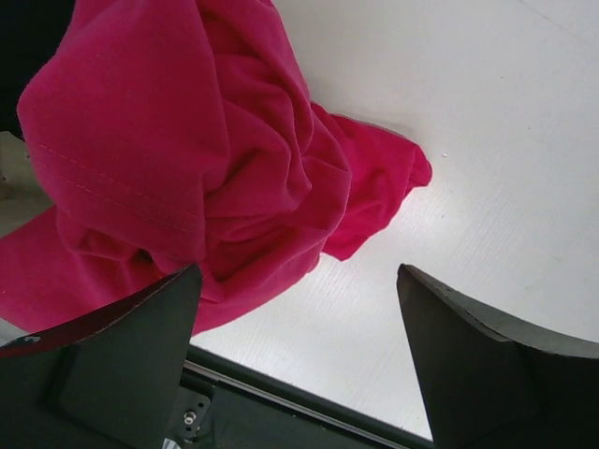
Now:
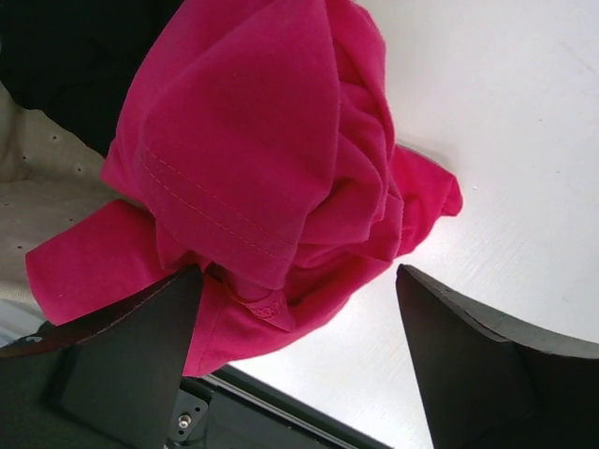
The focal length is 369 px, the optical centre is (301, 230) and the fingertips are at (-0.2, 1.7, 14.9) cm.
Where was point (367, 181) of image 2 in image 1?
[274, 148]
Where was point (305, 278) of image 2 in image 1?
[237, 252]
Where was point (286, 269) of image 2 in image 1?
[202, 241]
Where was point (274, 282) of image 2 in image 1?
[186, 253]
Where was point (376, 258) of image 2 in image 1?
[314, 228]
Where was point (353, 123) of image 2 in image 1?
[251, 93]
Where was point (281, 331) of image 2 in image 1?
[209, 302]
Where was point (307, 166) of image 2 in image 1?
[195, 138]
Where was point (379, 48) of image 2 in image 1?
[267, 18]
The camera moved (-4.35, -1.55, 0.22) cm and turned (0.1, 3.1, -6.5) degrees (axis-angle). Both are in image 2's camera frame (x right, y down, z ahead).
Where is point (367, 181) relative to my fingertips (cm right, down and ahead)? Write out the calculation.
In image 1: (274, 148)
Lens distortion: small
Corrected for the turn = (274, 148) rotated by (-0.1, -3.1, 6.5) degrees = (263, 145)
Disparity in x = 263 − 367 = -104 px
Pixels from centre = 263 − 301 = -38 px
Depth = (focal length × move right − pixels from centre × move ahead) / disparity = (369 × (-4.35) − (-38) × 0.22) / (-104) = (-1605.15 − (-8.36)) / (-104) = -1596.79 / (-104) = 15.4 cm
Right of the camera = (x − centre x) × depth / focal length = (367 − 301) × 15.4 / 369 = 2.8 cm
Down from the camera = (y − centre y) × depth / focal length = (181 − 230) × 15.4 / 369 = -2.0 cm
Offset = (right, down, depth) − fingertips = (2.8, -2.0, 15.4) − (-0.2, 1.7, 14.9) = (3.0, -3.7, 0.5) cm
Between the fingers? no
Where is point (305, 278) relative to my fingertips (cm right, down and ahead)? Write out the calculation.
In image 1: (237, 252)
Lens distortion: small
Corrected for the turn = (237, 252) rotated by (-0.1, -3.1, 6.5) degrees = (214, 244)
Disparity in x = 214 − 305 = -91 px
Pixels from centre = 214 − 301 = -87 px
Depth = (focal length × move right − pixels from centre × move ahead) / disparity = (369 × (-4.35) − (-87) × 0.22) / (-91) = (-1605.15 − (-19.14)) / (-91) = -1586.01 / (-91) = 17.4 cm
Right of the camera = (x − centre x) × depth / focal length = (305 − 301) × 17.4 / 369 = 0.2 cm
Down from the camera = (y − centre y) × depth / focal length = (278 − 230) × 17.4 / 369 = 2.3 cm
Offset = (right, down, depth) − fingertips = (0.2, 2.3, 17.4) − (-0.2, 1.7, 14.9) = (0.4, 0.6, 2.5) cm
Between the fingers? no
